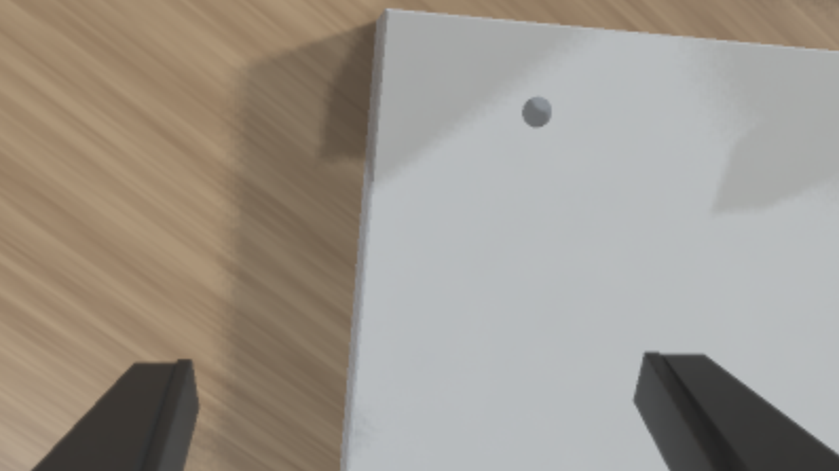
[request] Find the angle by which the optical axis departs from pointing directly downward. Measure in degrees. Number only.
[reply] 12
